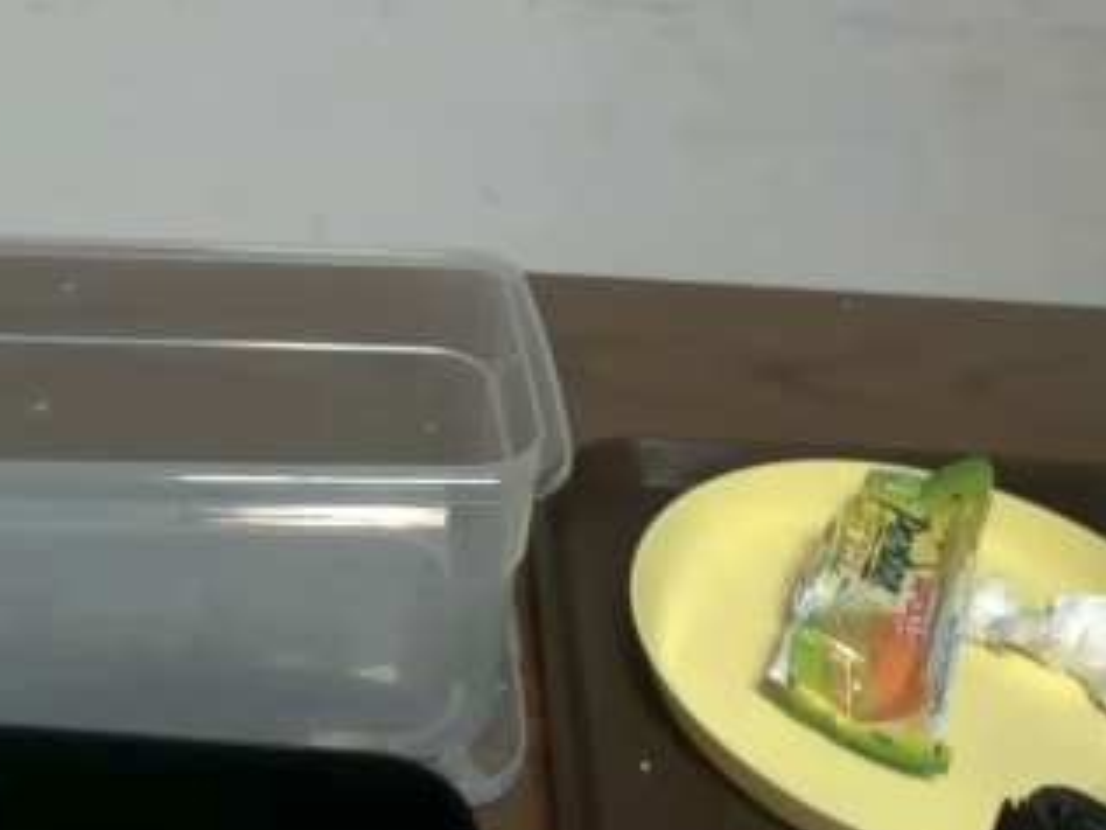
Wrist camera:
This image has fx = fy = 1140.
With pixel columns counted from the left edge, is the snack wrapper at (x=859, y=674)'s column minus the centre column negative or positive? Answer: Positive
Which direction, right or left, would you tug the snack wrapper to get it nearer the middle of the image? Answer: Left
